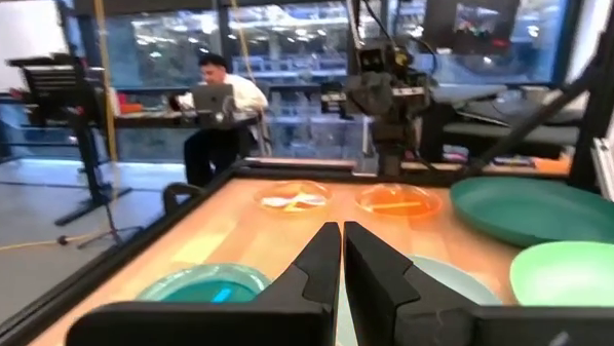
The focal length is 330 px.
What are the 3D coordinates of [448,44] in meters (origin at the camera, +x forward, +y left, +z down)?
(0.996, -0.423, -0.385)

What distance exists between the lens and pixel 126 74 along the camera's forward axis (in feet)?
11.948

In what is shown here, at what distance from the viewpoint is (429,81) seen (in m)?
0.533

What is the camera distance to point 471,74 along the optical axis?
3.144 m

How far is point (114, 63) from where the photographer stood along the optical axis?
3622 mm

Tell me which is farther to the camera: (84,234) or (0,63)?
(0,63)

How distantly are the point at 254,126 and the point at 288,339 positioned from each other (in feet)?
7.932

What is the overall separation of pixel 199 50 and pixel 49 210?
2.032 m

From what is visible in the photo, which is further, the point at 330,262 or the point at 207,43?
the point at 207,43

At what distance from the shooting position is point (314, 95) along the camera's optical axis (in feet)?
11.236

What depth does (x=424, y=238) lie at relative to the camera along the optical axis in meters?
0.495

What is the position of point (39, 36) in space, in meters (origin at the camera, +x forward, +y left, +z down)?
(3.206, 2.590, -1.322)

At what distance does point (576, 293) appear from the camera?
0.367 meters

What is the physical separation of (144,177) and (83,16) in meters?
1.661

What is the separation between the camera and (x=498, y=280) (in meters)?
0.396

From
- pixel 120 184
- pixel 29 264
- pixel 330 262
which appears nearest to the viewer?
pixel 330 262

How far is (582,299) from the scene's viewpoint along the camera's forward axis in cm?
36.0

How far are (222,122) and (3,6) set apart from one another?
9.538 feet

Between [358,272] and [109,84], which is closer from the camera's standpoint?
[358,272]

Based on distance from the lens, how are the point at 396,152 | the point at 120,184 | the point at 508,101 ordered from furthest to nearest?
the point at 120,184 → the point at 508,101 → the point at 396,152

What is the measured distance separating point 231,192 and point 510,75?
10.880ft

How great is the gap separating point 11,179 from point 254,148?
2670mm

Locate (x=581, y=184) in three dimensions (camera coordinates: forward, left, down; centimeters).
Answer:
(62.9, -52.7, 2.2)
